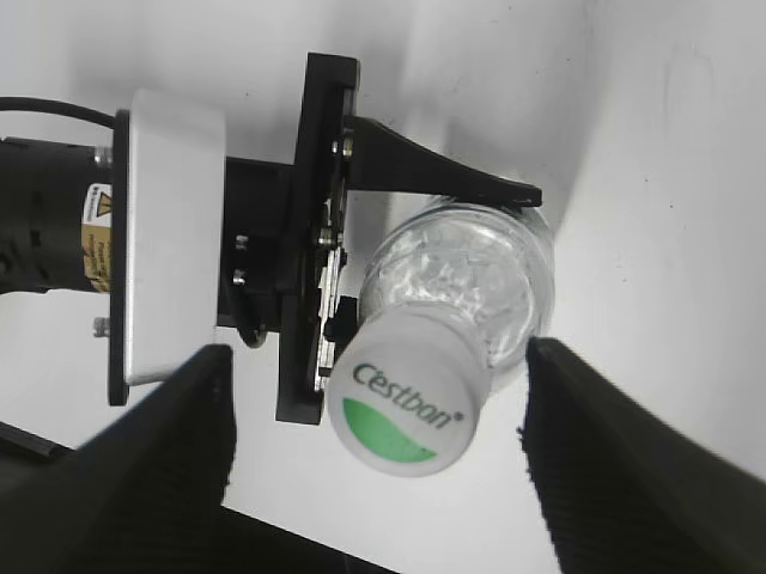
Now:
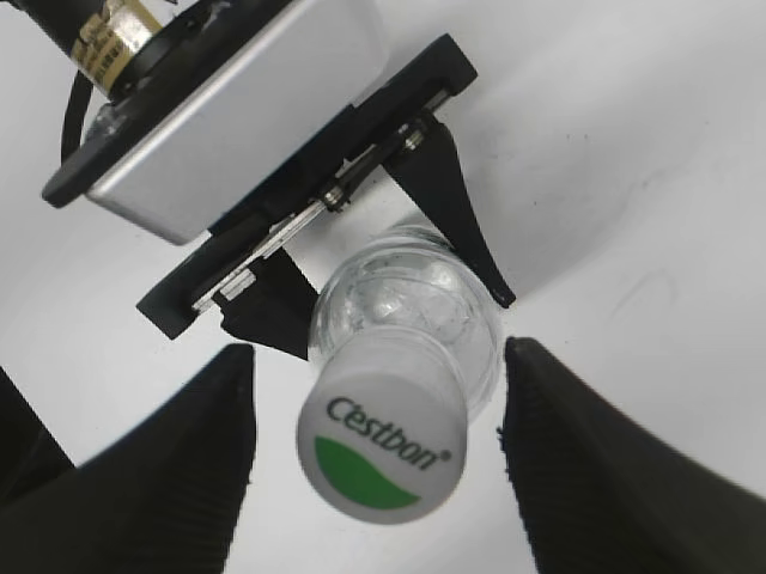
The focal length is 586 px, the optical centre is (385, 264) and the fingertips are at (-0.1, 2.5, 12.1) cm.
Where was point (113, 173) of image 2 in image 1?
[126, 352]
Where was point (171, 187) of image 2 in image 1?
[169, 331]
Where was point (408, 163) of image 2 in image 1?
[353, 169]
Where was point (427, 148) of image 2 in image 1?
[359, 144]
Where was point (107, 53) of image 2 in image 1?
[98, 251]
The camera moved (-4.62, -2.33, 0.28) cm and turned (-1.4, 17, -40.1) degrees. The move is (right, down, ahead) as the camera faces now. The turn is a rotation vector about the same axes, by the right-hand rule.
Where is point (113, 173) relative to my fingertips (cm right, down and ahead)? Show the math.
Same point in image 1: (126, 352)
Lens distortion: small
Corrected for the turn = (126, 352) rotated by (1.4, -17, 40.1) degrees = (-96, 61)
Disparity in x = -96 − 113 = -209 px
Pixels from centre = -96 − 385 = -481 px
Depth = (focal length × move right − pixels from centre × move ahead) / disparity = (586 × (-4.62) − (-481) × 0.28) / (-209) = (-2707.32 − (-134.68)) / (-209) = -2572.64 / (-209) = 12.3 cm
Right of the camera = (x − centre x) × depth / focal length = (113 − 385) × 12.3 / 586 = -5.7 cm
Down from the camera = (y − centre y) × depth / focal length = (173 − 264) × 12.3 / 586 = -1.9 cm
From the fingertips = (right, down, depth) − fingertips = (-5.7, -1.9, 12.3) − (-0.1, 2.5, 12.1) = (-5.6, -4.4, 0.2) cm
Between the fingers? no
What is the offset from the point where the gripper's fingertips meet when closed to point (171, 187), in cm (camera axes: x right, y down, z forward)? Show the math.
Same point in image 1: (169, 331)
Lens distortion: small
Corrected for the turn = (169, 331) rotated by (1.4, -17, 40.1) degrees = (-31, 80)
Disparity in x = -31 − 171 = -202 px
Pixels from centre = -31 − 385 = -416 px
Depth = (focal length × move right − pixels from centre × move ahead) / disparity = (586 × (-4.62) − (-416) × 0.28) / (-202) = (-2707.32 − (-116.48)) / (-202) = -2590.84 / (-202) = 12.8 cm
Right of the camera = (x − centre x) × depth / focal length = (171 − 385) × 12.8 / 586 = -4.7 cm
Down from the camera = (y − centre y) × depth / focal length = (187 − 264) × 12.8 / 586 = -1.7 cm
From the fingertips = (right, down, depth) − fingertips = (-4.7, -1.7, 12.8) − (-0.1, 2.5, 12.1) = (-4.6, -4.2, 0.7) cm
Between the fingers? no
